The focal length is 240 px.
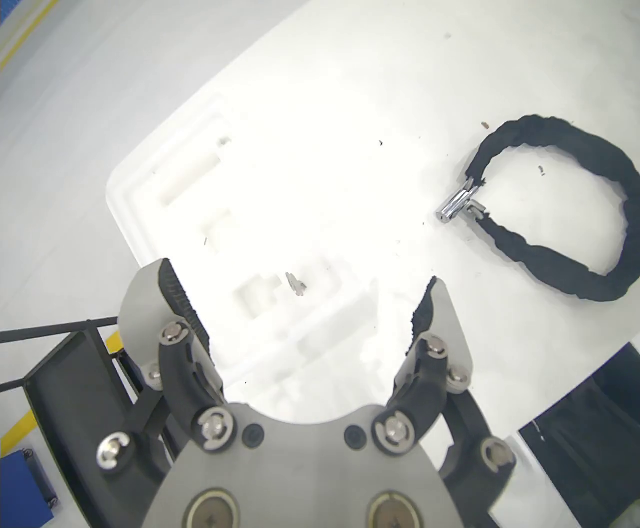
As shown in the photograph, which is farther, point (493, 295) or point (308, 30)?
point (308, 30)

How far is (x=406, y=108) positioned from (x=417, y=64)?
0.213ft

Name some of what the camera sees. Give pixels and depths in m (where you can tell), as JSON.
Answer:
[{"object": "white foam tray", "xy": [199, 199], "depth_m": 0.293}, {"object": "key", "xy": [297, 283], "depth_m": 0.257}, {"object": "chain", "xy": [564, 209]}]

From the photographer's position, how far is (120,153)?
1107mm

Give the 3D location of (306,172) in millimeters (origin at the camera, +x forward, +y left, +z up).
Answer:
(304, 0, 122)

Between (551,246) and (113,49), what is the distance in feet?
6.48

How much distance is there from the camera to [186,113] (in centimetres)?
33.8

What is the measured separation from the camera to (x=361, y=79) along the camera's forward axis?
30.0 cm

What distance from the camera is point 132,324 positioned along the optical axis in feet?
0.30

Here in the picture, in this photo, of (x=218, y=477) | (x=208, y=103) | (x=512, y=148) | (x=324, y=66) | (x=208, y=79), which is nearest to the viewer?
(x=218, y=477)

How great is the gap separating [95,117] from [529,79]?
5.660ft

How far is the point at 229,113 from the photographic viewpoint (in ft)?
0.93

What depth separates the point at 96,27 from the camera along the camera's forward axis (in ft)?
3.92

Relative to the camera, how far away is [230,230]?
0.28 metres

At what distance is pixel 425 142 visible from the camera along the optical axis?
0.919ft

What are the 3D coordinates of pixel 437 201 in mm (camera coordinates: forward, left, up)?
(273, -153, 78)

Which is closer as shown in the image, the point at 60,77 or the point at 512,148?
the point at 512,148

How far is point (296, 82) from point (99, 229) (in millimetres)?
1273
